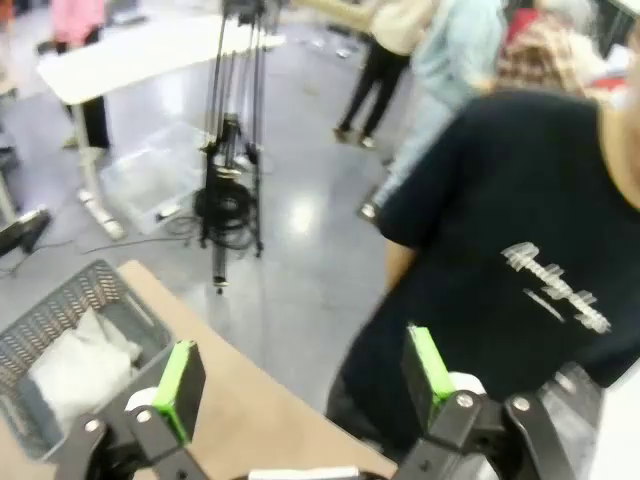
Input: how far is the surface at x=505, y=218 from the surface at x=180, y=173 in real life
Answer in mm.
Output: 1975 millimeters.
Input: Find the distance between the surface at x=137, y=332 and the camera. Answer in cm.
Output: 59 centimeters.
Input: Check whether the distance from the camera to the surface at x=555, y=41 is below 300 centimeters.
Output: Yes.
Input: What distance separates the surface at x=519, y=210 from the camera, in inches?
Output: 14 inches.
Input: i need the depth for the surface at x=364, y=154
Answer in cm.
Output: 269 centimeters.
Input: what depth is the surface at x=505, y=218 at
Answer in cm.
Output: 36 centimeters.
